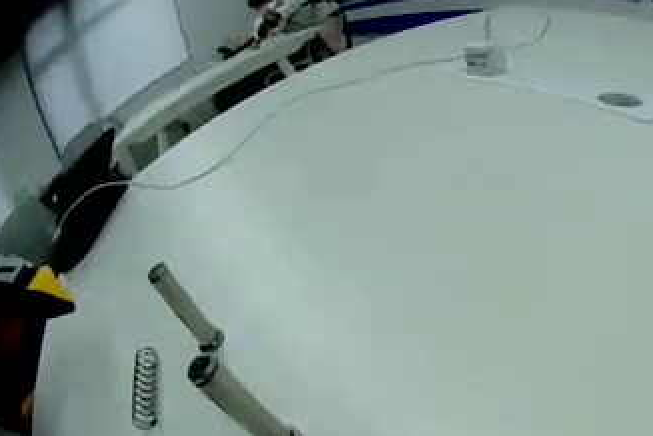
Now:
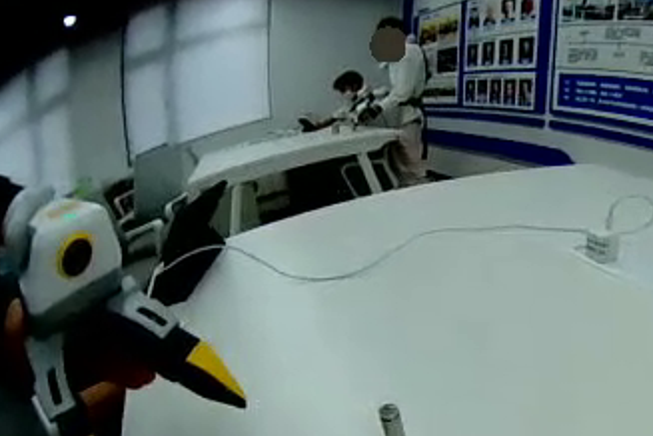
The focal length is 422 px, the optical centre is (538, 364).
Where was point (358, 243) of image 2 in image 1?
[238, 131]
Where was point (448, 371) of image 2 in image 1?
[280, 217]
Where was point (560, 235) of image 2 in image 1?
[446, 64]
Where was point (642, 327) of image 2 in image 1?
[518, 122]
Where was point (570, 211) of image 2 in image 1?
[468, 43]
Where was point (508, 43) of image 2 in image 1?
out of view
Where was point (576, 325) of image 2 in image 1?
[434, 135]
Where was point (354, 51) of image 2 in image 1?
out of view
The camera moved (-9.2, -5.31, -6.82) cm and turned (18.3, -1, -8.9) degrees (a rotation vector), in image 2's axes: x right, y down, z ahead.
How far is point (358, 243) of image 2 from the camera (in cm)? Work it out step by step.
Same point in image 1: (238, 131)
Lens distortion: too large to triangulate
Depth ≈ 56.3 cm
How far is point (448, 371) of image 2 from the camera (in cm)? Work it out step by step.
Same point in image 1: (280, 217)
Lens distortion: too large to triangulate
Depth ≈ 34.0 cm
